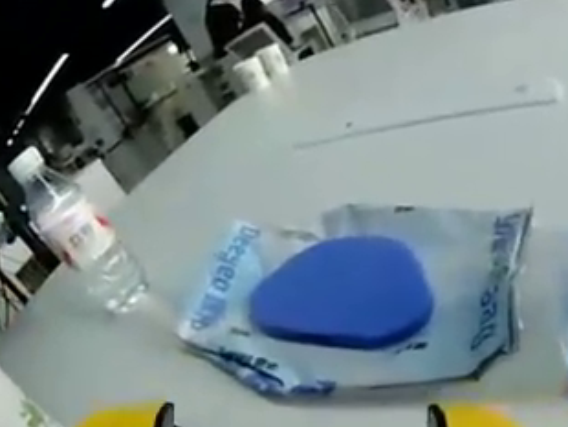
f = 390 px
Query: Quick one: the spot at pixel (x=391, y=198) nearer the lens than the spot at pixel (x=191, y=218)? Return a boolean.
Result: True
Query: Quick one: the spot at pixel (x=438, y=312) nearer the lens than the spot at pixel (x=66, y=197)? Return a boolean.
Result: True
Query: Quick one: the spot at pixel (x=407, y=255) nearer the lens than the spot at pixel (x=477, y=98)? Return a boolean.
Result: True
Query: Estimate how far from the lens the spot at pixel (x=50, y=338) is.
Result: 39.2cm
Query: Taking depth into account, what's the distance between the spot at pixel (x=391, y=198) and the spot at pixel (x=191, y=218)?
Result: 25.5cm
